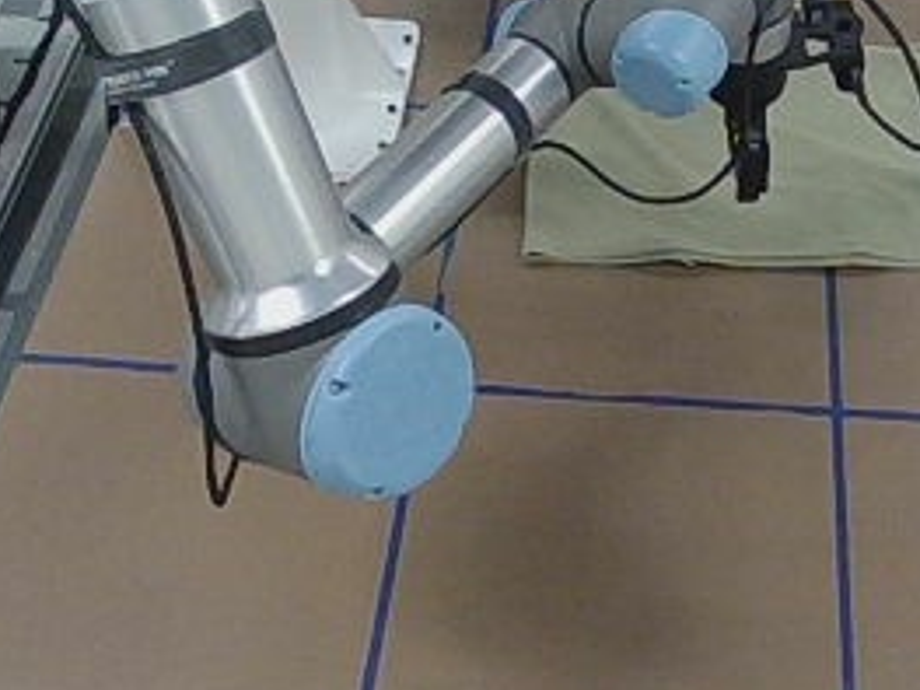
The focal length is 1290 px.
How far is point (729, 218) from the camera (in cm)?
137.5
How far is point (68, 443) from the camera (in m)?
1.210
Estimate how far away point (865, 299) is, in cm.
131.9
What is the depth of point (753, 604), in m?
1.121
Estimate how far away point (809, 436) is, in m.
1.221
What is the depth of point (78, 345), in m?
1.272
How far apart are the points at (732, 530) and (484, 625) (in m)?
0.238
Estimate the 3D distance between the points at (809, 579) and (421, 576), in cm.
34.0
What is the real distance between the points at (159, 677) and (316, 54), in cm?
68.2
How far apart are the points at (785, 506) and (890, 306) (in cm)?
27.1
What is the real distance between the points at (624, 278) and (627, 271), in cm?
0.9
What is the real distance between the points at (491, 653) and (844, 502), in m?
0.351
